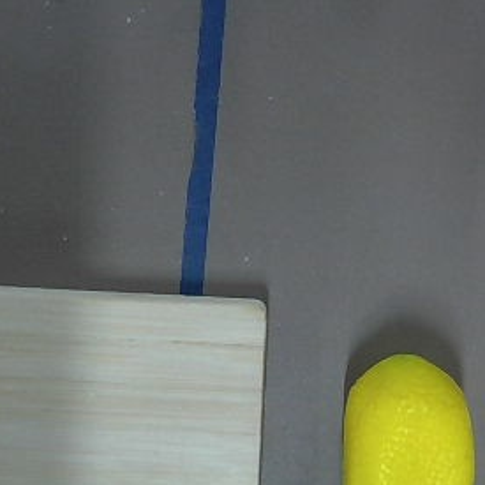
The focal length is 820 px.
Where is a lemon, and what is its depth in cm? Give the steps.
Pixel: (410, 438)
Endpoints: (344, 459), (473, 459)
Span in the image = 473 - 344 = 129 px
True span ≈ 5.0 cm
Depth = focal length * true span / span in the image = 820 * 5.0 / 129 = 31.8 cm
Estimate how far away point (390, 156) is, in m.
0.343
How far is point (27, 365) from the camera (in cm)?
34.0
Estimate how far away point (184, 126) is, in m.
0.340
